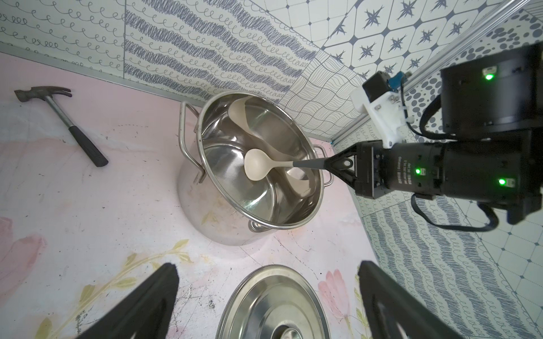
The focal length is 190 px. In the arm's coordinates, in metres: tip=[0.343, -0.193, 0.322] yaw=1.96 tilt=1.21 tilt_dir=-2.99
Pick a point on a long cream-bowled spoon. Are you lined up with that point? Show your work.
Long cream-bowled spoon: at (256, 164)
Where the gripper would land if lowered straight down: (167, 310)
Error right in the image ≈ 0.122 m
Error up in the image ≈ 0.296 m
Image right, in the arm's axes = (cos(yaw), sin(yaw)) = (cos(1.96), sin(1.96)) = (-0.379, 0.925)
Image up, in the arm's axes = (-sin(yaw), cos(yaw)) = (-0.925, -0.379)
Move = error right · image right + error up · image up = 0.122 · (-0.379, 0.925) + 0.296 · (-0.925, -0.379) = (-0.320, 0.001) m
New position = tip + move = (0.343, -0.193) + (-0.320, 0.001) = (0.023, -0.192) m
Length of the move = √((-0.320)² + 0.001²) = 0.320 m
Lined up (within 0.02 m)? 0.320 ≥ 0.02, so no
